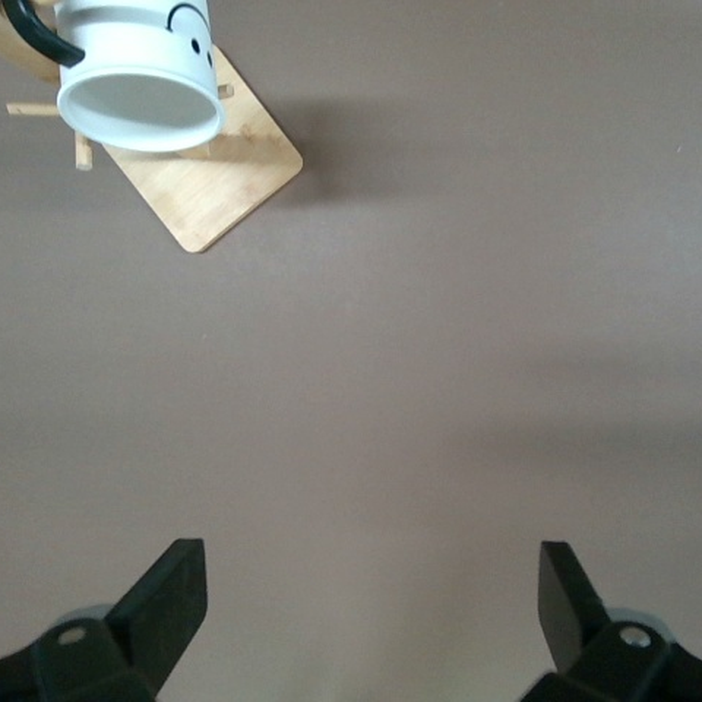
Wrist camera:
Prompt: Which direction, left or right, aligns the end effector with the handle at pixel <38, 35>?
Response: left

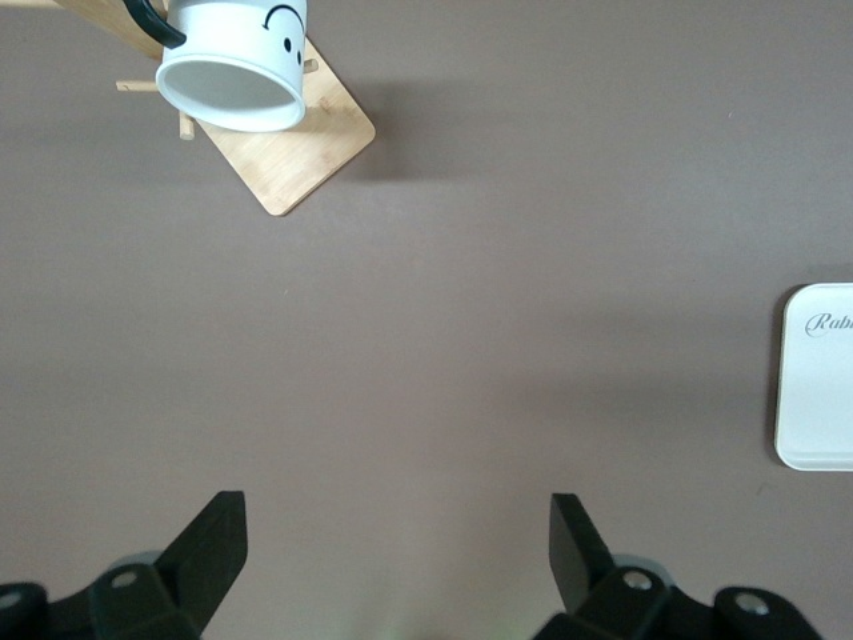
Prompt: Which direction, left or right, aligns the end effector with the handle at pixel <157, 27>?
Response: left

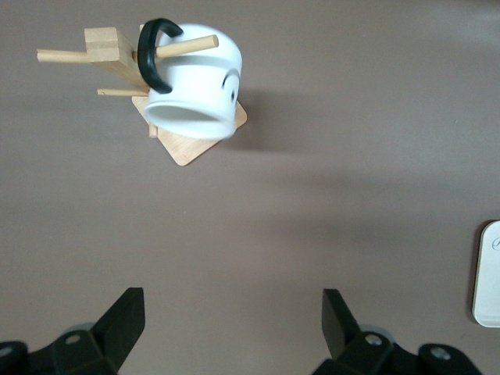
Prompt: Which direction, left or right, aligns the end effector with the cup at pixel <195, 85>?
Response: left

